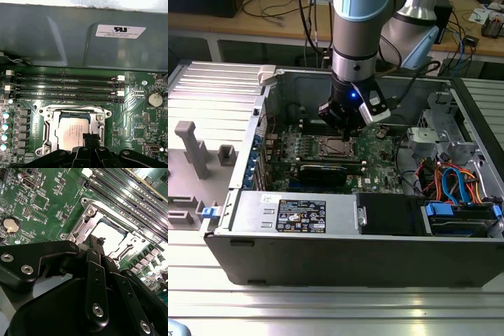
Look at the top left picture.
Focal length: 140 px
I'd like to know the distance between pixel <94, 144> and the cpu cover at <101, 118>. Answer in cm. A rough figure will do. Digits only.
6

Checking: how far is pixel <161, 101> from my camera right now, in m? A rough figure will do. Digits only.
0.19

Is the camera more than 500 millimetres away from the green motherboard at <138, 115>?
nope

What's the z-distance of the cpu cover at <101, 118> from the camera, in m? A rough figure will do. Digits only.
0.19

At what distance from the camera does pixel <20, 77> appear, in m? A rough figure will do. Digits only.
0.19

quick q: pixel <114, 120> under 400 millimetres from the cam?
yep

